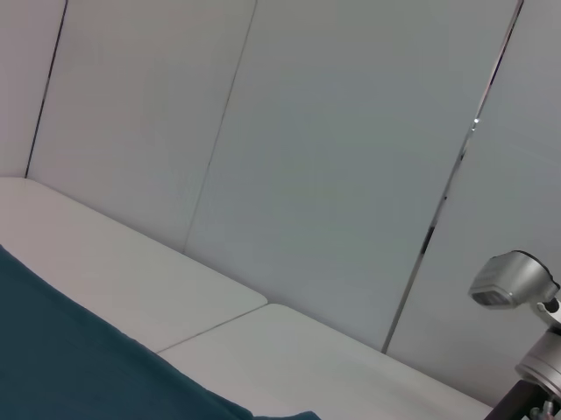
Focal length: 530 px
**The surface at (399, 355) is how far from the camera? [metres] Tell me briefly.**
Maybe 0.805m.

**The surface at (276, 367) is how far from the camera? [metres] Tell me briefly.**
Maybe 0.655m.

**The surface at (157, 267) is how far from the camera? [metres] Tell me briefly.**
Maybe 0.851m.

**The surface at (44, 320) is how far from the camera? [metres] Tell me briefly.**
Maybe 0.578m.

**The surface at (416, 208) is how far from the camera? [metres] Tell me briefly.**
Maybe 0.783m.

**The surface at (559, 224) is how far from the camera? [metres] Tell me briefly.**
Maybe 0.710m.

